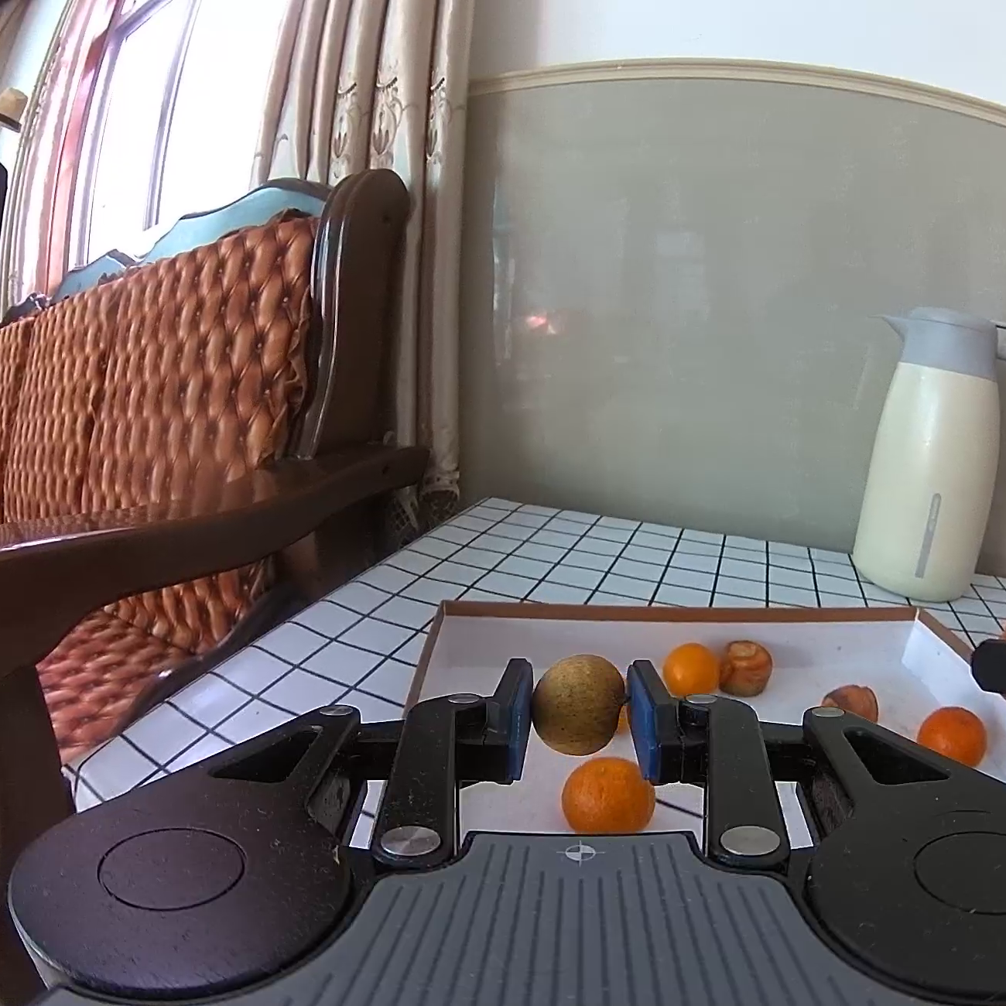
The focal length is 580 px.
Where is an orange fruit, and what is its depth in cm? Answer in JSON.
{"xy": [604, 798], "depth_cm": 22.2}
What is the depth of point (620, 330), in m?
0.65
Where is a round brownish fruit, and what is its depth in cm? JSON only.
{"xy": [746, 665], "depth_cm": 34.1}
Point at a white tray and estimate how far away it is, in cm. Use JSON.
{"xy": [897, 651], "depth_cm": 37.7}
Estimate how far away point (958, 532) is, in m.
0.46
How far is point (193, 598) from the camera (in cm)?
59.6
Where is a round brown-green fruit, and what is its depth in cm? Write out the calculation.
Position in the image: (579, 696)
Edge pixels: (563, 753), (590, 655)
Apparent span = sqrt((590 - 563)^2 + (753 - 655)^2) = 102 px
True span: about 2.6 cm
Depth = focal length * true span / apparent span = 580 * 2.6 / 102 = 14.8 cm
